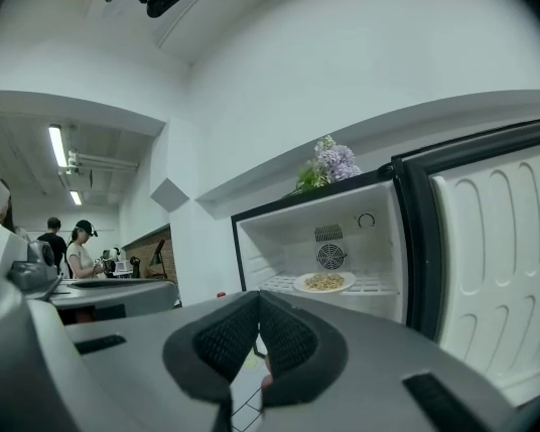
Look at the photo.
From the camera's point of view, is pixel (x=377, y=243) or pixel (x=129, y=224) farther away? Pixel (x=129, y=224).
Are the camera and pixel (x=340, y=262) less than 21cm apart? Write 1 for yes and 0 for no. 0
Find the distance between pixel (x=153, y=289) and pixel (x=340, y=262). 46cm.
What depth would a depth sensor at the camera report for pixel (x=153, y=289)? 10cm.
